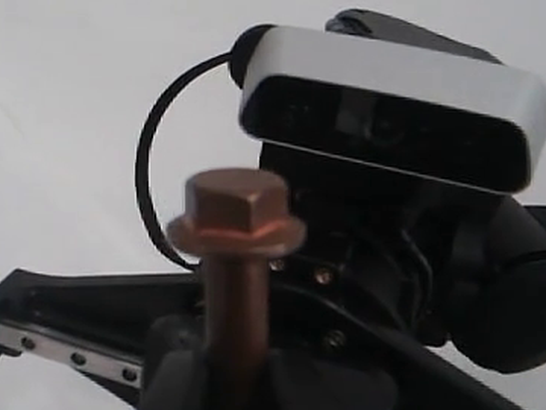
Operator: Please give distance of pixel column 210, row 116 from the upright copper bolt at column 235, row 222. Roughly is fine.
Robot: 24 inches
Operator: I want the depth gap: how far behind pixel column 530, row 328 is pixel column 41, row 52? Roughly is fine.
Robot: 16 inches
Operator: Pixel column 252, row 289 is how far from pixel column 370, row 96? Roughly is fine.
Robot: 4 inches
